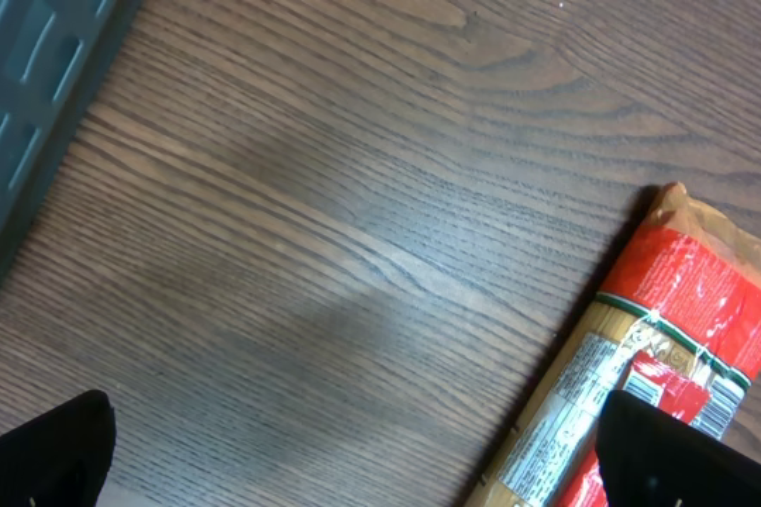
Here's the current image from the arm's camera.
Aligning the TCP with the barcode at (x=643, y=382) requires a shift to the right.
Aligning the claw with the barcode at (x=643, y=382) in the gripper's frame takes 12.9 cm right and 6.4 cm down.
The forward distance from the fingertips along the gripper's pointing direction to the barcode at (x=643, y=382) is 8.2 cm.
